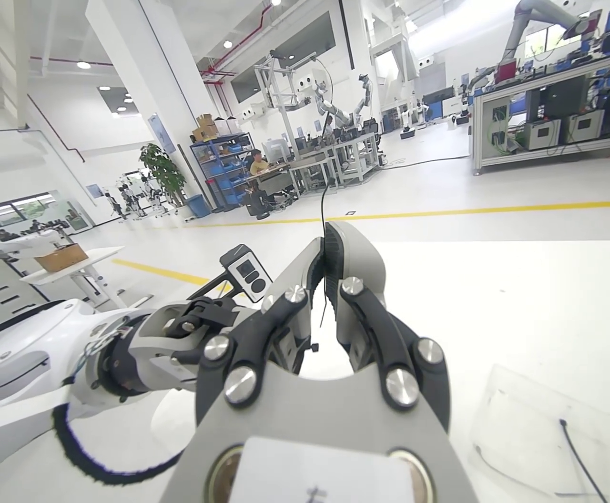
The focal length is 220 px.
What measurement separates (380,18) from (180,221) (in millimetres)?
6791

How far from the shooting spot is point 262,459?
45mm

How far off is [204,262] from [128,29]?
4.28 meters

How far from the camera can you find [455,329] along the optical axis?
1.142ft

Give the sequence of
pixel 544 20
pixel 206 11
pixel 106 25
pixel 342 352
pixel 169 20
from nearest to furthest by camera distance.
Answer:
pixel 342 352 → pixel 544 20 → pixel 106 25 → pixel 169 20 → pixel 206 11

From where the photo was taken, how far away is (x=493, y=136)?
2.62 metres

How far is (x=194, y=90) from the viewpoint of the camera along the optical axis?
14.086 feet

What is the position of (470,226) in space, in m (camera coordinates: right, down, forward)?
(1.271, -0.073, 1.826)

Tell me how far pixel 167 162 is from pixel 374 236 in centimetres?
473.0

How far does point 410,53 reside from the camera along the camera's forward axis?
5.01 meters

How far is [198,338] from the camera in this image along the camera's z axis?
0.498 ft

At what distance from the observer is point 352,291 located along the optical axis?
3.27 inches

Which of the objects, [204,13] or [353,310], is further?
[204,13]

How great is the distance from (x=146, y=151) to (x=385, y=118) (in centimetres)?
586.7

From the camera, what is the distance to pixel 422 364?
0.210 ft

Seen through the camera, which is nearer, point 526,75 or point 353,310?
point 353,310

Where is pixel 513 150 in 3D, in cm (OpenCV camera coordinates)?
(232.5, -103.3, 259.3)
